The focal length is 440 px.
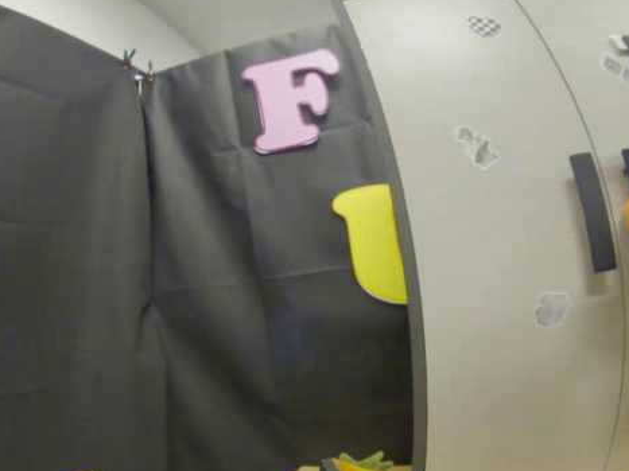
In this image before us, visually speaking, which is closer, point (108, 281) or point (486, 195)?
point (486, 195)

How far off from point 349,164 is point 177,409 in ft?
3.19

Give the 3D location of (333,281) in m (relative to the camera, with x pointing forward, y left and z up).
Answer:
(1.165, -0.053, -0.141)

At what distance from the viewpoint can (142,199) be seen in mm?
1258

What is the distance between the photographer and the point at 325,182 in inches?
47.79

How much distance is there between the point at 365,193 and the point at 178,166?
0.57 m

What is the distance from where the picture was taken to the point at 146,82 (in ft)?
4.46

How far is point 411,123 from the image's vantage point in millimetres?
553

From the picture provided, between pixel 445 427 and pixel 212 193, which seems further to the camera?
pixel 212 193

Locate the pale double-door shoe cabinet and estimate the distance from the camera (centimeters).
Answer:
(492, 308), 49.9 centimeters

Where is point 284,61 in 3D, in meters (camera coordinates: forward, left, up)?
(1.311, 0.068, 0.648)

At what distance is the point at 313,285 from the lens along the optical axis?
3.853 ft

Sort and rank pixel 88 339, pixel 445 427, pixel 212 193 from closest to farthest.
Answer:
pixel 445 427
pixel 88 339
pixel 212 193

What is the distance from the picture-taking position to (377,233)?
44.71 inches

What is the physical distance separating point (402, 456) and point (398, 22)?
3.884ft

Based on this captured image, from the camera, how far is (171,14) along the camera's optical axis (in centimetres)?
249.1

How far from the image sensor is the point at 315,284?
1173 millimetres

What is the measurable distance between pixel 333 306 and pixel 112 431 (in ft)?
2.27
